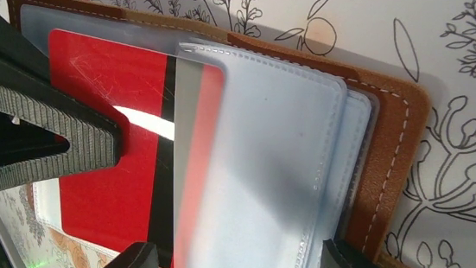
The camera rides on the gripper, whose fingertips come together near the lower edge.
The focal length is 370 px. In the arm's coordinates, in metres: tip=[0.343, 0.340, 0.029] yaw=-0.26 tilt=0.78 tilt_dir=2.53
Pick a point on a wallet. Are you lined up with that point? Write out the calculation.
Wallet: at (297, 125)
Where the gripper would land, going straight down: (277, 241)
Gap right in the image ≈ 0.007 m
Gap up in the image ≈ 0.034 m
Image right, in the arm's axes = (cos(yaw), sin(yaw)) = (cos(-0.26), sin(-0.26)) = (0.966, -0.257)
Image up, in the arm's axes = (-sin(yaw), cos(yaw)) = (0.257, 0.966)
Move = gap right · image right + gap up · image up = 0.007 · (0.966, -0.257) + 0.034 · (0.257, 0.966) = (0.015, 0.031) m
Goal = tip + move = (0.343, 0.340) + (0.015, 0.031) = (0.358, 0.371) m
Length of the move = √(0.015² + 0.031²) = 0.034 m
Lined up (within 0.02 m)? 0.034 ≥ 0.02, so no
